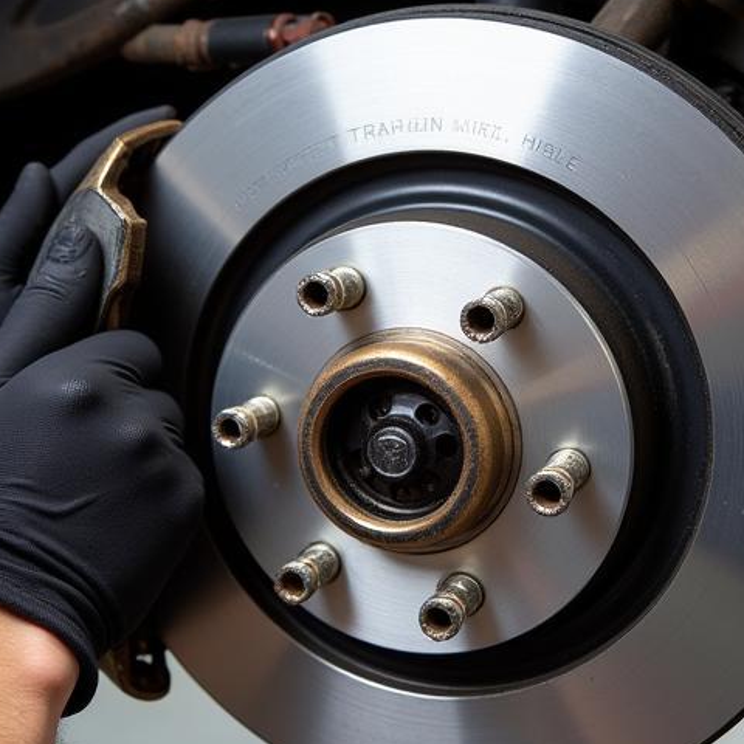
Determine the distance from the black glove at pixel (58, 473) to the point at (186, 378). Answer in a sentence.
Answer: It comes to 9.2 centimetres.
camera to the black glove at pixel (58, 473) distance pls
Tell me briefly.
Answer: Maybe 85.4 centimetres.
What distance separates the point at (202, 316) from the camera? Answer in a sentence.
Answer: I'd say 91.4 centimetres.
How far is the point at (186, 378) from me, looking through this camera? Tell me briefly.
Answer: Roughly 92.1 centimetres from the viewpoint.
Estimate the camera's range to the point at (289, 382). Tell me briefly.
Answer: Estimated at 87.0 centimetres.
